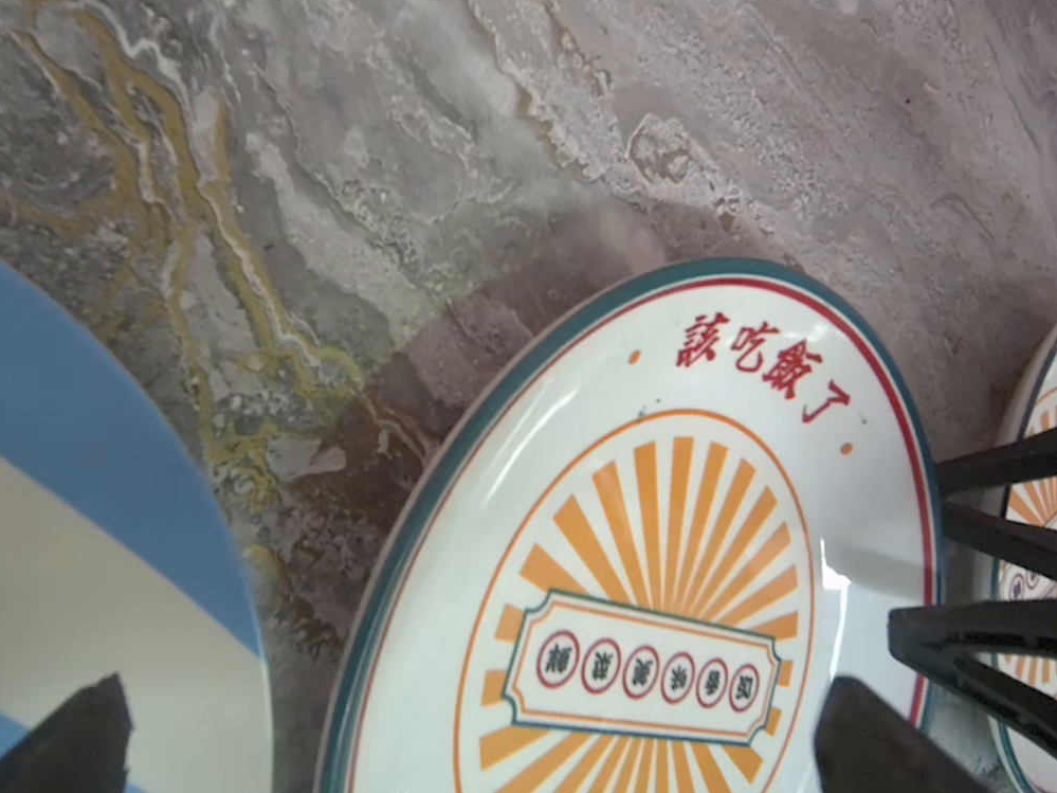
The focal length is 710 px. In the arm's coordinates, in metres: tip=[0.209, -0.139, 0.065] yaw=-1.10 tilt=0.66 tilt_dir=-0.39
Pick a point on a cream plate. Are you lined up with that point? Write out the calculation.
Cream plate: pixel (666, 537)
Going straight down, the gripper lands at: (362, 614)
Gap right in the image ≈ 0.090 m
Gap up in the image ≈ -0.009 m (as if seen from straight overhead; perspective puts the point's pixel above the landing spot)
Image right, in the arm's axes = (cos(yaw), sin(yaw)) = (cos(-1.10), sin(-1.10)) = (0.454, -0.891)
Image up, in the arm's axes = (-sin(yaw), cos(yaw)) = (0.891, 0.454)
Move = gap right × image right + gap up × image up = 0.090 × (0.454, -0.891) + (-0.009) × (0.891, 0.454) = (0.033, -0.084) m
Goal = tip + move = (0.209, -0.139) + (0.033, -0.084) = (0.242, -0.223) m
Length of the move = √(0.033² + (-0.084)²) = 0.090 m
Lined up (within 0.02 m)? 0.090 ≥ 0.02, so no
